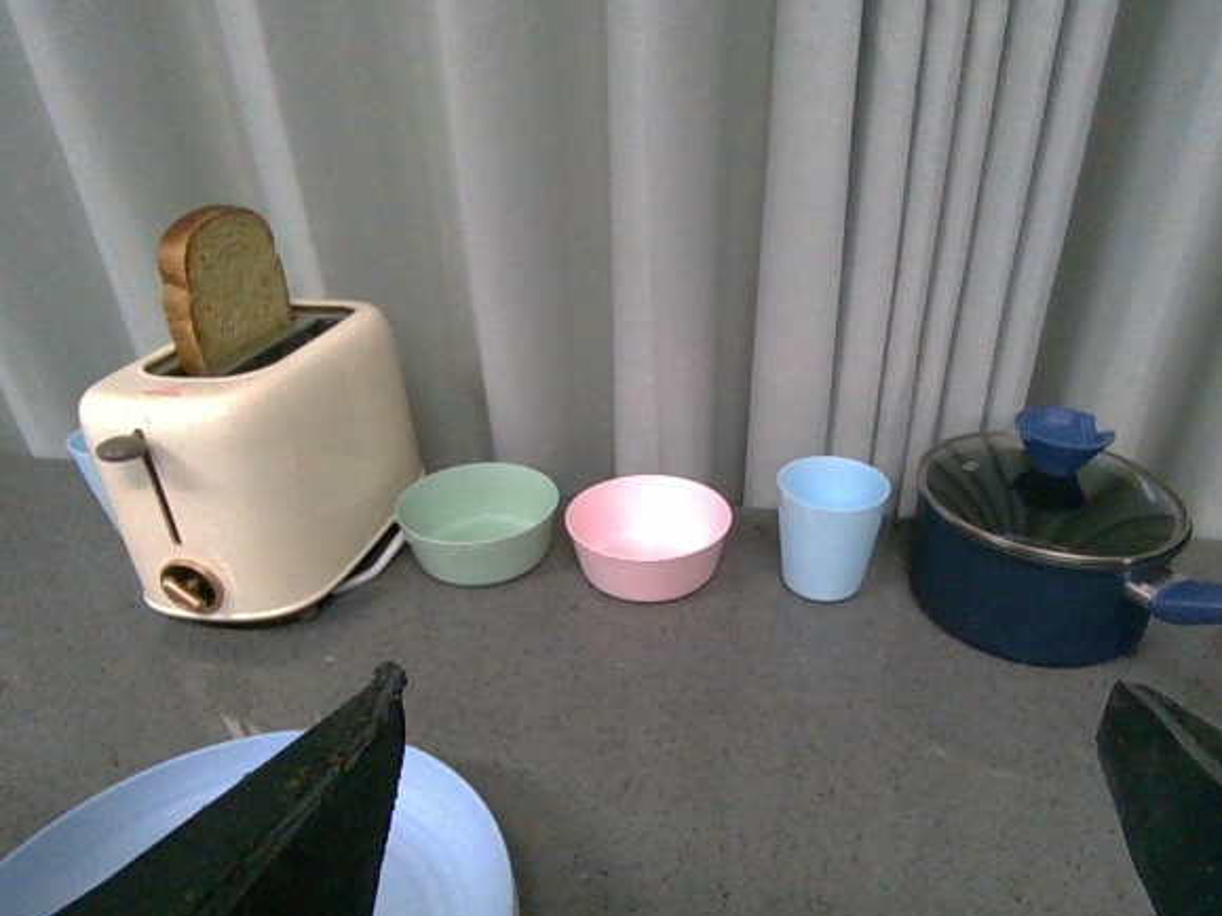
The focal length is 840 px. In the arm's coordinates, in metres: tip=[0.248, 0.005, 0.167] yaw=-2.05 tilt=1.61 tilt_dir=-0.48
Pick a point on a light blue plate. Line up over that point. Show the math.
Light blue plate: pixel (446, 876)
Spot straight below the gripper: below the image
Gap right in the image ≈ -0.117 m
Gap up in the image ≈ 0.175 m
Image right, in the arm's axes = (cos(yaw), sin(yaw)) = (cos(-2.05), sin(-2.05)) = (-0.461, -0.887)
Image up, in the arm's axes = (-sin(yaw), cos(yaw)) = (0.887, -0.461)
Move = gap right · image right + gap up · image up = -0.117 · (-0.461, -0.887) + 0.175 · (0.887, -0.461) = (0.209, 0.023) m
New position = tip + move = (0.248, 0.005) + (0.209, 0.023) = (0.457, 0.028) m
Length of the move = √(0.209² + 0.023²) = 0.210 m
Lined up before the move (within 0.02 m)? 0.210 ≥ 0.02, so no
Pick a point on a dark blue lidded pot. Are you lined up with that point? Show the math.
Dark blue lidded pot: pixel (1047, 545)
Spot straight below the gripper: below the image
Gap right in the image ≈ 0.206 m
Gap up in the image ≈ 0.350 m
Image right, in the arm's axes = (cos(yaw), sin(yaw)) = (cos(-2.05), sin(-2.05)) = (-0.461, -0.887)
Image up, in the arm's axes = (-sin(yaw), cos(yaw)) = (0.887, -0.461)
Move = gap right · image right + gap up · image up = 0.206 · (-0.461, -0.887) + 0.350 · (0.887, -0.461) = (0.215, -0.344) m
New position = tip + move = (0.248, 0.005) + (0.215, -0.344) = (0.463, -0.339) m
Length of the move = √(0.215² + (-0.344)²) = 0.406 m
Lined up (within 0.02 m)? 0.406 ≥ 0.02, so no
